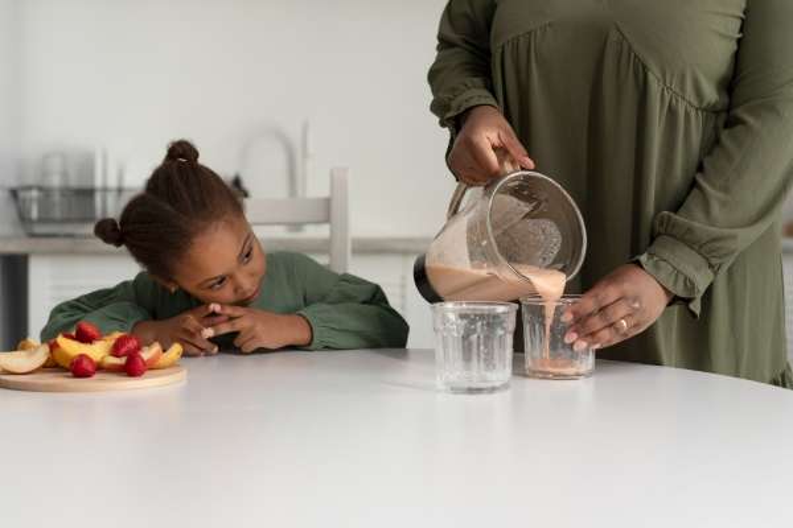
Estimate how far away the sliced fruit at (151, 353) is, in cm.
112.7
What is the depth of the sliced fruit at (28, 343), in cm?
119.4
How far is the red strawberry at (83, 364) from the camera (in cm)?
108.1
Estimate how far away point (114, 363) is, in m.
1.118
